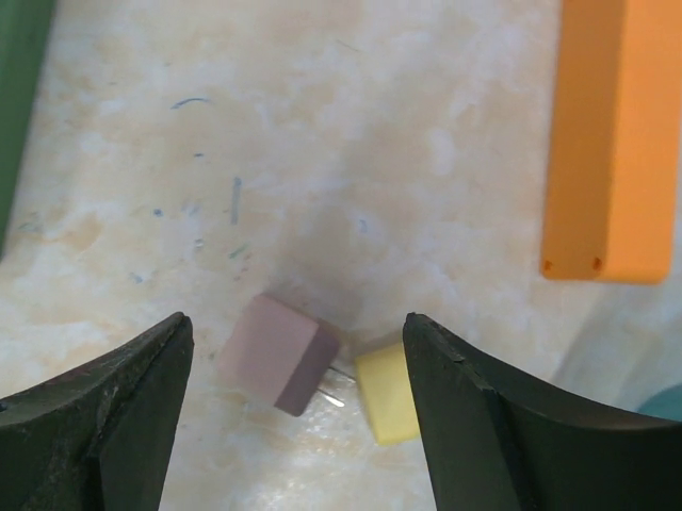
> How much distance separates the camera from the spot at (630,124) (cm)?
It's roughly 20.9 cm from the lens.
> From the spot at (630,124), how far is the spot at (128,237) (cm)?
Estimated: 23.8 cm.
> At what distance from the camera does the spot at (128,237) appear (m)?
About 0.223 m from the camera.
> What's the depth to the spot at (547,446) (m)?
Close to 0.064 m.
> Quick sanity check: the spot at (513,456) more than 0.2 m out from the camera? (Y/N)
N.
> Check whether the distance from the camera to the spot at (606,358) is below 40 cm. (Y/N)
Y.
